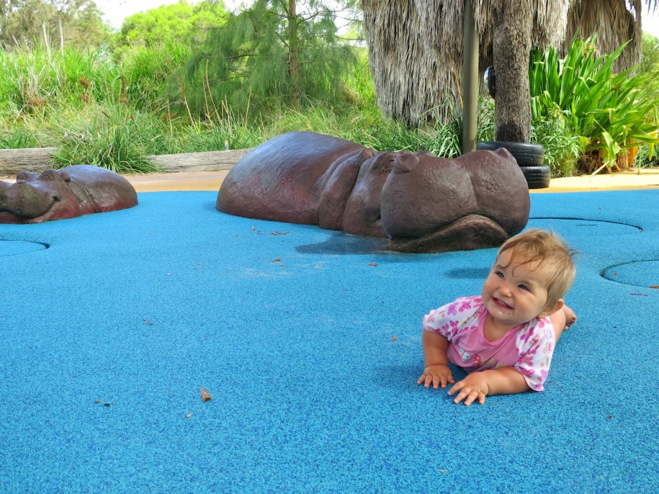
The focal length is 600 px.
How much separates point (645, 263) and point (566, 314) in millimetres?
1314

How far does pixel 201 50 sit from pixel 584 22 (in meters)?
9.18

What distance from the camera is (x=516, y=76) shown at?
23.5ft

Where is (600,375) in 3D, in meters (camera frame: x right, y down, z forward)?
(0.84, 0.40, 1.87)

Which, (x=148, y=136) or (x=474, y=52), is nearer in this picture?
(x=474, y=52)

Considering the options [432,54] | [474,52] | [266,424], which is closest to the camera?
[266,424]

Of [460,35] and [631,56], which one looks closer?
[460,35]

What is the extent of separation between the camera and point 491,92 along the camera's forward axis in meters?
7.62

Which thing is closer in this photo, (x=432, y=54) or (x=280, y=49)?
(x=432, y=54)

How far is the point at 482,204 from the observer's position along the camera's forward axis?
349cm

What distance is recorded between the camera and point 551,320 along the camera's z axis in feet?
6.82

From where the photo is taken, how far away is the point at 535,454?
143cm

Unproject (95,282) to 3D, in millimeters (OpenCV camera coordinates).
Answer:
(-1218, 183, 3148)

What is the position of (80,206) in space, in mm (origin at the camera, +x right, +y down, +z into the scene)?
(-2352, -386, 5719)

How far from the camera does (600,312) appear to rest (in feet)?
8.01

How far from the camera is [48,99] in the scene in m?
14.2

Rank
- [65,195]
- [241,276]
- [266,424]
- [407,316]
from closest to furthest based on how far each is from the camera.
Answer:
[266,424] < [407,316] < [241,276] < [65,195]

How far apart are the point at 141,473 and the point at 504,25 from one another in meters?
6.85

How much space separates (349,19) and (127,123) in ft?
22.6

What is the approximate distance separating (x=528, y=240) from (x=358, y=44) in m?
15.5

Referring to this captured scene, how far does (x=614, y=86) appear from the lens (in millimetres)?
9086

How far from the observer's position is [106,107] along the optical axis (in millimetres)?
12617

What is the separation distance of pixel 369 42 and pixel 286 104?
493cm
